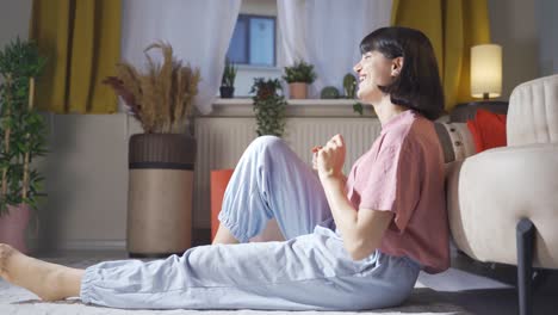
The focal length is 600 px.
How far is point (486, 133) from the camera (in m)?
2.518
